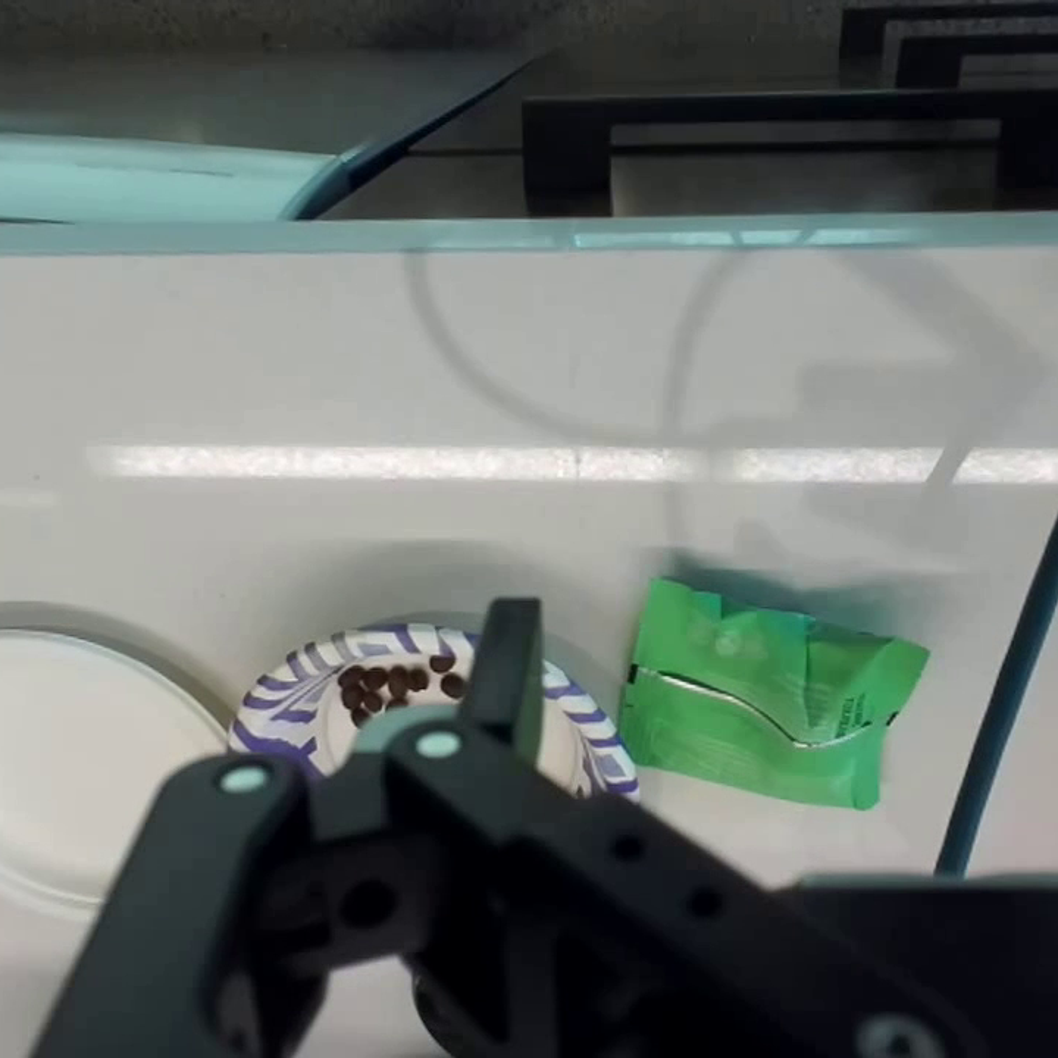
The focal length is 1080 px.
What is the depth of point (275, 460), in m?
0.36
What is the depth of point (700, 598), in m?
0.36
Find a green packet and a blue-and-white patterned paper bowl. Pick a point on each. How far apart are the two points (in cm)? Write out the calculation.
Green packet: at (769, 692), depth ≈ 37.1 cm
Blue-and-white patterned paper bowl: at (293, 722), depth ≈ 39.6 cm
Gap across the image ≈ 17.2 cm
Depth gap = 39.6 - 37.1 = 2.5 cm
Total distance = sqrt(gap across the image^2 + depth gap^2) = sqrt(17.2^2 + 2.5^2) = 17.4 cm
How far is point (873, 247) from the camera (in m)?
0.32
